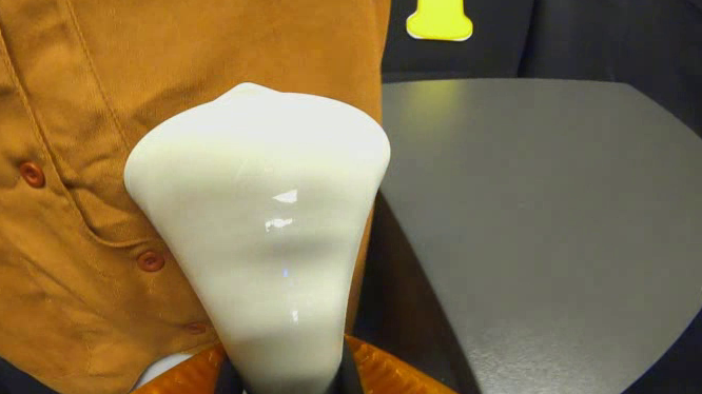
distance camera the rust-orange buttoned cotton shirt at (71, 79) About 9.6 cm.
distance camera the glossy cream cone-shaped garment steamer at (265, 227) About 11.4 cm.
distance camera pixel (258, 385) About 10.6 cm.
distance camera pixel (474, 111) About 25.8 cm.
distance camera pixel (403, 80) About 68.9 cm.
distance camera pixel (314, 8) About 11.6 cm.
